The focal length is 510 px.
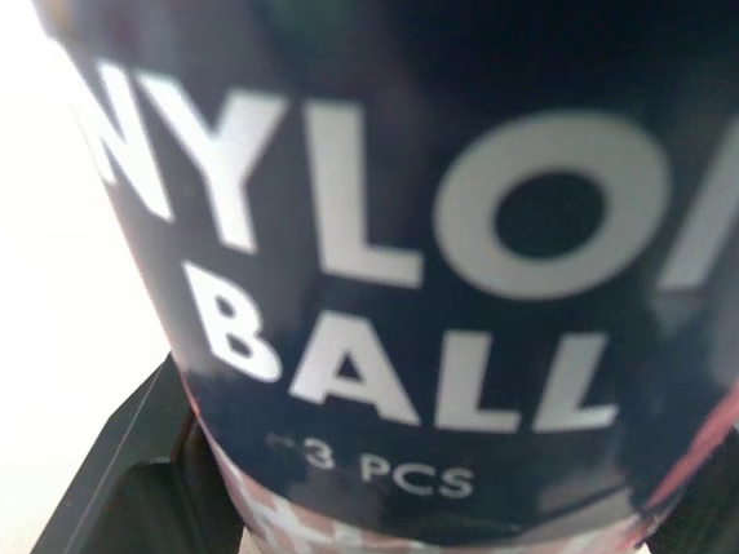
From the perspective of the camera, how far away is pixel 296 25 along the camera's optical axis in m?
0.031

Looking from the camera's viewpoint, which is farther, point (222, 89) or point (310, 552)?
point (310, 552)

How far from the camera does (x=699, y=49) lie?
0.029 metres

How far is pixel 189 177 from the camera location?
1.60 inches

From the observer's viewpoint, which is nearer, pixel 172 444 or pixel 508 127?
pixel 508 127

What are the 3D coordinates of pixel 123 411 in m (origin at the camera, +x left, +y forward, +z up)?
(0.030, 0.062, -0.017)

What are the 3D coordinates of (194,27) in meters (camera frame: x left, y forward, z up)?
(0.011, 0.033, 0.016)

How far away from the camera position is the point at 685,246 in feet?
0.118

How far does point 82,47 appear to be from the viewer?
3.9cm

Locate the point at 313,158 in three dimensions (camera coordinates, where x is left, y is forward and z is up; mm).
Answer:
(4, 36, 8)

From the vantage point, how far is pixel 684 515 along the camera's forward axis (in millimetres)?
61

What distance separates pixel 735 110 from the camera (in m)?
0.031

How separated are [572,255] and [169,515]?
0.054 m

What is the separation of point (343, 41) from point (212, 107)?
1.1 centimetres

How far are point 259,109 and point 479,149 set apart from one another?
0.015 m

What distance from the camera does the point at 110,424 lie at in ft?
0.200

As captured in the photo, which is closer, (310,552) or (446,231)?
(446,231)

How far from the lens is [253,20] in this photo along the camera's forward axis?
0.104 feet

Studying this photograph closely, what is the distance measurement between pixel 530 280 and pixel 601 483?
29 millimetres
